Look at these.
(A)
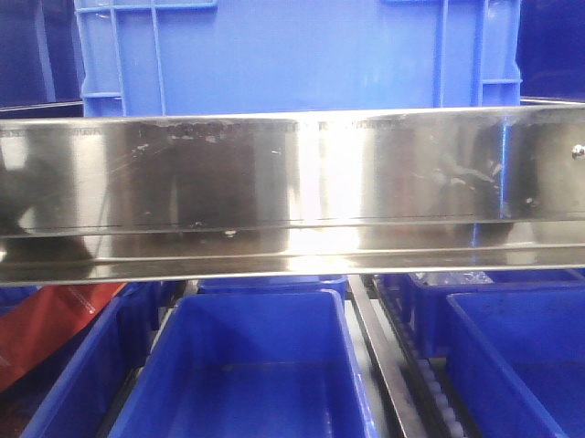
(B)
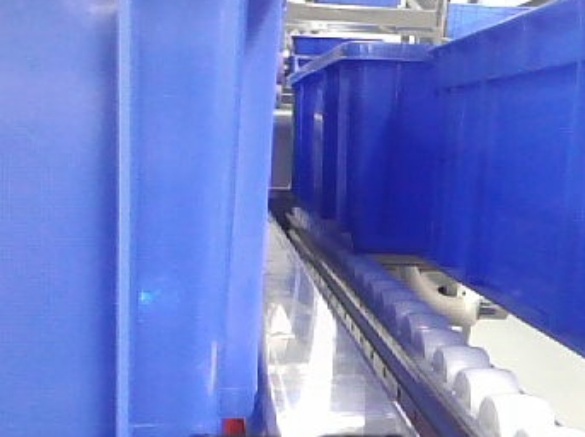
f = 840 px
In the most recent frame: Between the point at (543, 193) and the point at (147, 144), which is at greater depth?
the point at (543, 193)

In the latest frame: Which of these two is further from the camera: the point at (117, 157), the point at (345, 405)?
the point at (345, 405)

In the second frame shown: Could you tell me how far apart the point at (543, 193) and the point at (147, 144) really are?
roughly 0.259 m

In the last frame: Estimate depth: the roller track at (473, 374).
roughly 0.341 m

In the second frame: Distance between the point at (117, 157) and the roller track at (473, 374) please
roughly 0.197 m

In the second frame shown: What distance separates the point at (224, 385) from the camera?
roughly 0.257 m

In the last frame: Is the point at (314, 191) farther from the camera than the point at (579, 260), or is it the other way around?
the point at (314, 191)

